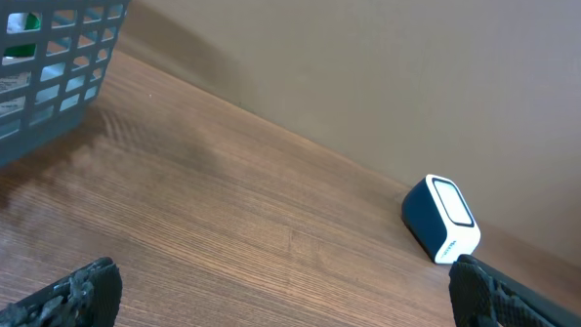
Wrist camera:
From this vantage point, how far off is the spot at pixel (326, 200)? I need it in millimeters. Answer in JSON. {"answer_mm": 480}
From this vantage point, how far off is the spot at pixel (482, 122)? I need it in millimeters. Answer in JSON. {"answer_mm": 613}
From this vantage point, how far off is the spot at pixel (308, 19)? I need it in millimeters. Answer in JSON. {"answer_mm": 535}
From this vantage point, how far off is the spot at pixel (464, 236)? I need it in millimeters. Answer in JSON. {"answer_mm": 469}
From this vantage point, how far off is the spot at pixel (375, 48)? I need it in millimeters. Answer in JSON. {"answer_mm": 554}
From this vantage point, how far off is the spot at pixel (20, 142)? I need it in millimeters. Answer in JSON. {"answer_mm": 271}
